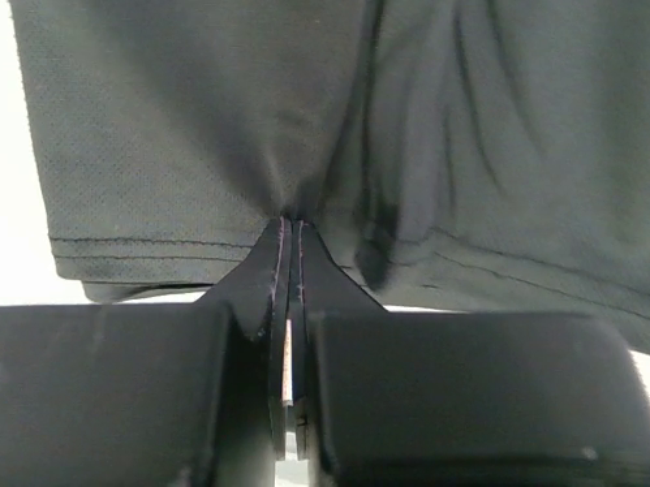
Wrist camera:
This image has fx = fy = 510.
For the dark cloth at x=448, y=63, what's the left/right correction for the gripper? In m, please. Leave out the unit. Positive means right.
0.040

Give the depth of the dark cloth at x=448, y=63 relative to the camera. In m, please. Leave out the unit.
0.130

